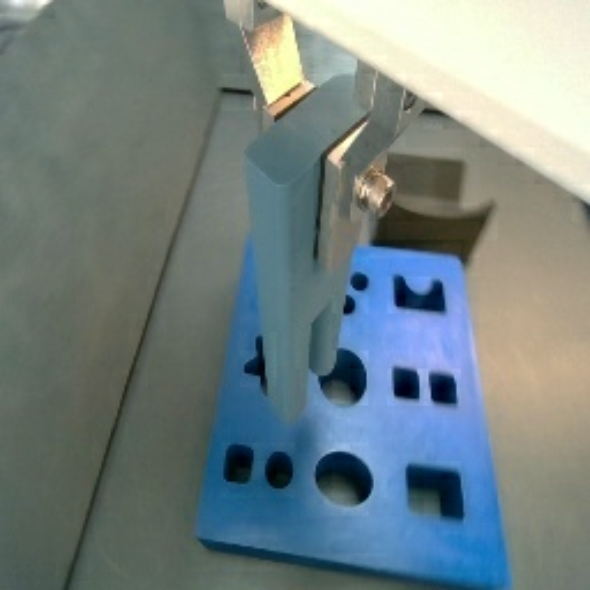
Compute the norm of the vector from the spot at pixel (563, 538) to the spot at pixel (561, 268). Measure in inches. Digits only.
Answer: 9.5
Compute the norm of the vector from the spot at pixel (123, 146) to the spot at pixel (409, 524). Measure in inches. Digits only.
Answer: 16.3
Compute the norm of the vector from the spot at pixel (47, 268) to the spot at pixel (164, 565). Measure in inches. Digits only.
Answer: 8.8
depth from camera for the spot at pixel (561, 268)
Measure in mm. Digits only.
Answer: 434
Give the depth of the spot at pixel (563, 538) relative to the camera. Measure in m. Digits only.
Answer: 0.308
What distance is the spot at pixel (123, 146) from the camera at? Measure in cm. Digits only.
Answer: 42.1
